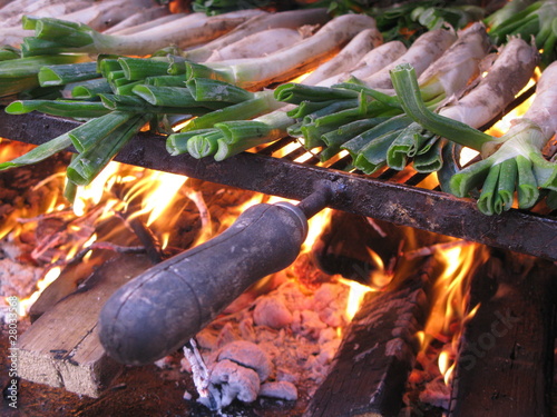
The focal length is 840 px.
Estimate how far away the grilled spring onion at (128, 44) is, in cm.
84.2
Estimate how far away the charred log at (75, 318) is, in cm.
69.8
